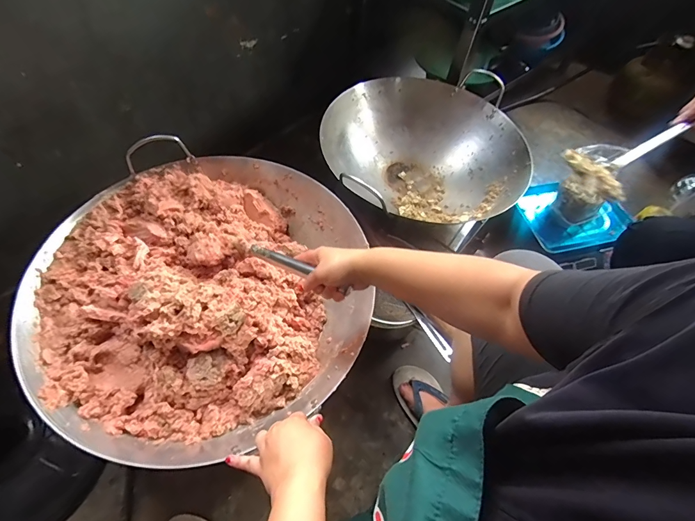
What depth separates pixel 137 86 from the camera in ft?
2.769

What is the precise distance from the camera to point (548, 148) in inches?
53.60

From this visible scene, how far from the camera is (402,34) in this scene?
1152 millimetres

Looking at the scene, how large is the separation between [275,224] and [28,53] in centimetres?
55.4

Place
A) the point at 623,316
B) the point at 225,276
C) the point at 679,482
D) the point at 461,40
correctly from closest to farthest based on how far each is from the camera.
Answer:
the point at 679,482 < the point at 623,316 < the point at 225,276 < the point at 461,40

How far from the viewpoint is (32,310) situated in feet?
1.973

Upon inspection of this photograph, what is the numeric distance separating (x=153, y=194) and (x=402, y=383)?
26.63 inches

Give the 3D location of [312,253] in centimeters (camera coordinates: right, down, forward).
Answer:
(-5.4, -1.0, 56.1)

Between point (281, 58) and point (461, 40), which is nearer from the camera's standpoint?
point (461, 40)

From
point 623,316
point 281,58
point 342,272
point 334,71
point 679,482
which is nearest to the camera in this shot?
point 679,482

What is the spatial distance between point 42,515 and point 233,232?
644 mm

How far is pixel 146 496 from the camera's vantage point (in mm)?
729

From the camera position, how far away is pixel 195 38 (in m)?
0.890

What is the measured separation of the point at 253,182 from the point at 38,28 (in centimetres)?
46.8

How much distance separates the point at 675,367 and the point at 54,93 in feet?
3.356

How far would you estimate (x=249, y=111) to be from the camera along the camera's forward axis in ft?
3.612

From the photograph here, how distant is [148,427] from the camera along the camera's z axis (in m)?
0.551

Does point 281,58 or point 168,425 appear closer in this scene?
point 168,425

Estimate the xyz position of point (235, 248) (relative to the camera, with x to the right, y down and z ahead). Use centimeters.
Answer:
(-20.9, -2.3, 67.4)

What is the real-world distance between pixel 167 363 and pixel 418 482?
491mm

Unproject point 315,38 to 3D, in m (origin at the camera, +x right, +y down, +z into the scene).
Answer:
(-0.100, -0.701, 1.142)

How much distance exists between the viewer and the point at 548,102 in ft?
4.968

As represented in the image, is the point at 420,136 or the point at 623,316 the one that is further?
the point at 420,136
